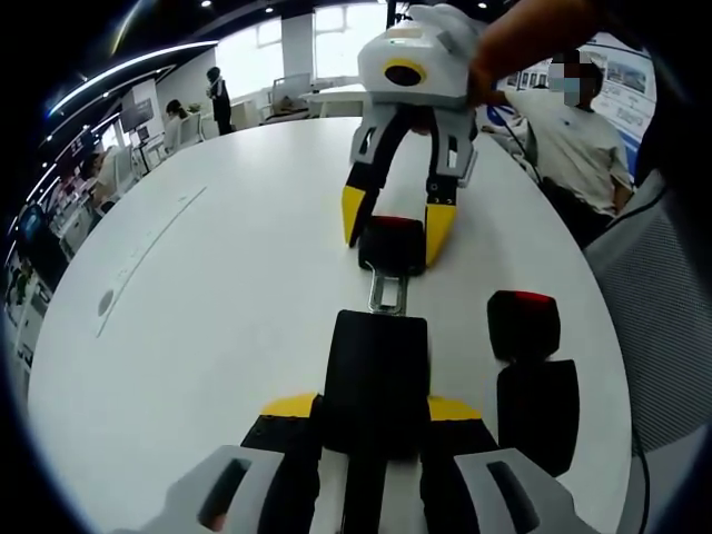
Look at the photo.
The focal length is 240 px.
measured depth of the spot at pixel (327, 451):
105 millimeters.
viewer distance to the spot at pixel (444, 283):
179 millimeters.
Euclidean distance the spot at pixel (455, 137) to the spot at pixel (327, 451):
225 millimeters.
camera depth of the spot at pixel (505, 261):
194 millimeters.
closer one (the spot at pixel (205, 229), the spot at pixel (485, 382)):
The spot at pixel (485, 382).
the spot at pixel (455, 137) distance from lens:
144 millimeters.
